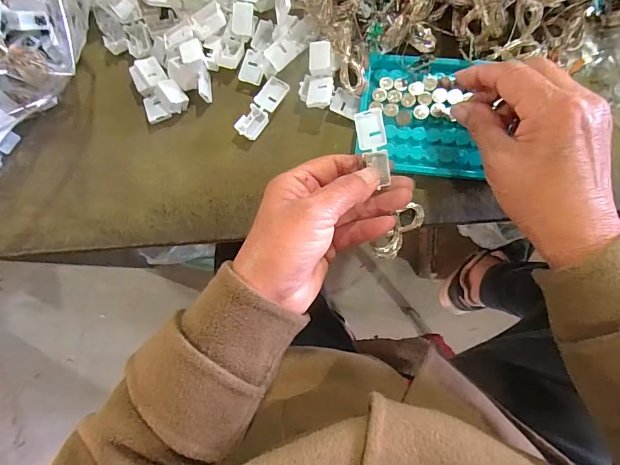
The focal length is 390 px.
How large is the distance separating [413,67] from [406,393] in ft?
0.865

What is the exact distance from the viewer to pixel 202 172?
0.328 metres

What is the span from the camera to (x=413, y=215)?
0.307 m

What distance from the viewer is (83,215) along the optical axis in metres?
0.331

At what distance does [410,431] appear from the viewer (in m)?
0.212

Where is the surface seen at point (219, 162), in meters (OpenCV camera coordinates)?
(-0.076, -0.059, 0.328)

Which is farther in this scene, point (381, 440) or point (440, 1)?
point (440, 1)

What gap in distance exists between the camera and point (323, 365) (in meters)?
0.380

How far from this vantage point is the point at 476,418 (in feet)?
1.028

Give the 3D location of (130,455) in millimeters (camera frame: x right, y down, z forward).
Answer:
(-106, 131, 229)

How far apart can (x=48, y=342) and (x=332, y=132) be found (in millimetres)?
1070

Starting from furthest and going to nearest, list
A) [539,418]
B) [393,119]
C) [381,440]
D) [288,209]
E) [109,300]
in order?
[109,300] → [539,418] → [393,119] → [288,209] → [381,440]

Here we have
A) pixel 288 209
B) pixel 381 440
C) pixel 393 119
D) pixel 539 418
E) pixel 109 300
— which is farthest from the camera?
pixel 109 300

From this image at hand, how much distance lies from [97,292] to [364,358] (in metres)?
0.879

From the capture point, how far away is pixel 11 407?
3.235 ft

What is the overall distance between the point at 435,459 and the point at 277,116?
0.265 metres

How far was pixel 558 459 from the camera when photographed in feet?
1.128

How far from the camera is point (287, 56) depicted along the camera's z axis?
31.9cm

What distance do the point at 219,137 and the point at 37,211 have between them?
0.551ft

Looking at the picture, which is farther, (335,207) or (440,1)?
(440,1)

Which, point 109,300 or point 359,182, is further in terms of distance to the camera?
point 109,300

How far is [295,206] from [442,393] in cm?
21.3

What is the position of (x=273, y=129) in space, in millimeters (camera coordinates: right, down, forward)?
(-30, -87, 326)
